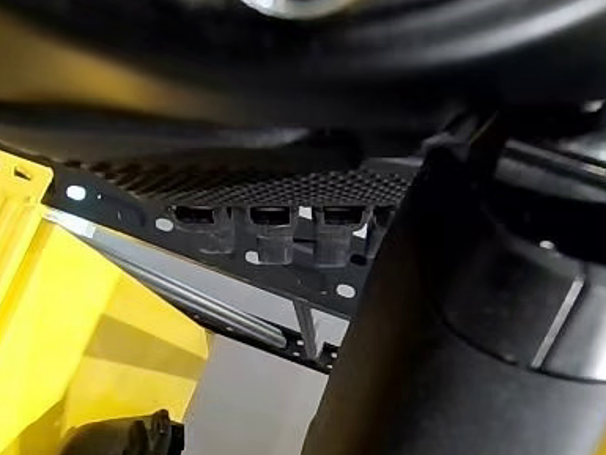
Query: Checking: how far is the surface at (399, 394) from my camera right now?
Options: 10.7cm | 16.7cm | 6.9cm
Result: 6.9cm
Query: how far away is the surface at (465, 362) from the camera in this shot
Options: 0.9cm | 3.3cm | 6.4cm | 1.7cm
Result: 6.4cm
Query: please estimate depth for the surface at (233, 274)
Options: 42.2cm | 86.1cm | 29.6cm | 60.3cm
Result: 29.6cm
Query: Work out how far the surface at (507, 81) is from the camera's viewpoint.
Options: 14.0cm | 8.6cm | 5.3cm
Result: 5.3cm
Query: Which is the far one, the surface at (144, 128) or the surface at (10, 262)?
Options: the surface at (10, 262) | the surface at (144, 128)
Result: the surface at (10, 262)
